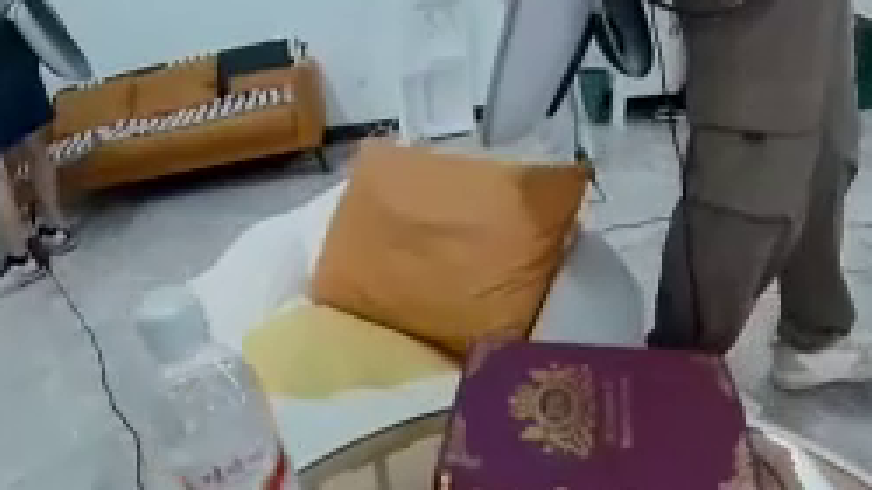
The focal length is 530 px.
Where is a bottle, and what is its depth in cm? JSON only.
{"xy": [225, 449], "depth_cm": 24.9}
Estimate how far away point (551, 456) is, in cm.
35.0
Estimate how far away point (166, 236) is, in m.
2.303
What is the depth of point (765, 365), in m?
1.008
